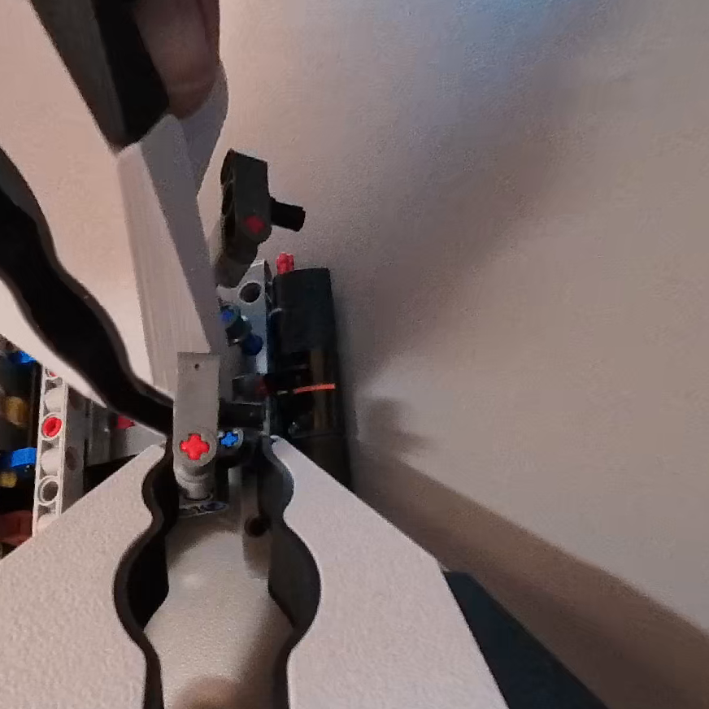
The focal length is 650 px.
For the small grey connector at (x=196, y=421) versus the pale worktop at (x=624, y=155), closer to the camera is the small grey connector.
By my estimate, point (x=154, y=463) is 11.3 centimeters from the camera.
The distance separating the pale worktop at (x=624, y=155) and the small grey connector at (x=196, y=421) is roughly 12.6 centimeters.
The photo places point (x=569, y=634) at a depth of 13.1 centimeters.
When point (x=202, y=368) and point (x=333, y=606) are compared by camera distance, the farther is point (x=202, y=368).
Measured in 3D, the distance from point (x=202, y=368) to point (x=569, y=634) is 8.9 centimeters.
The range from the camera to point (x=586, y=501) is 14.4 centimeters.
